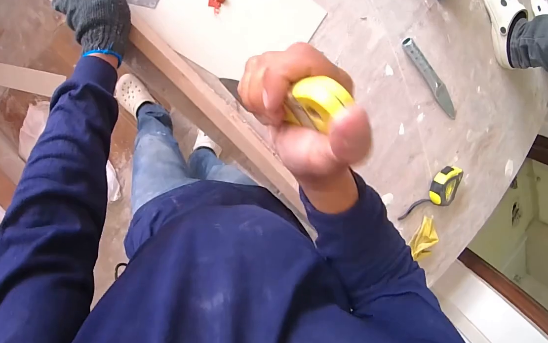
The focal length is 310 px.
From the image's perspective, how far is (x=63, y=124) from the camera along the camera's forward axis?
24.3cm

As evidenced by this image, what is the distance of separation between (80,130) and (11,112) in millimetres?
1250

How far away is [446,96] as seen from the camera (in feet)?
1.73

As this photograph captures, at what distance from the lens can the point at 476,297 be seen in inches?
38.13

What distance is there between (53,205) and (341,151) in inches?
9.09

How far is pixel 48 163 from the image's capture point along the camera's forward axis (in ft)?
0.72

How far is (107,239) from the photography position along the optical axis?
3.651 feet

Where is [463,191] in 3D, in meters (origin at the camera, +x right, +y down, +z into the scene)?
(0.454, 0.045, 0.625)

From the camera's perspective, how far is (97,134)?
0.877ft

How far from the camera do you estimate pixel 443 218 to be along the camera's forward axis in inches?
24.94

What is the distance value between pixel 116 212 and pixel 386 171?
3.526 feet

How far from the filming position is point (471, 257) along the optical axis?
111.3cm

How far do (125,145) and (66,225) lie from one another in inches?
42.20

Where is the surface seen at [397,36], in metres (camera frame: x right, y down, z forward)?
(0.226, -0.237, 0.476)

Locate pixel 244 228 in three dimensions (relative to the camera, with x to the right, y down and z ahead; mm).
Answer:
(-31, 63, 330)

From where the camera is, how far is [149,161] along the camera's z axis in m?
0.67
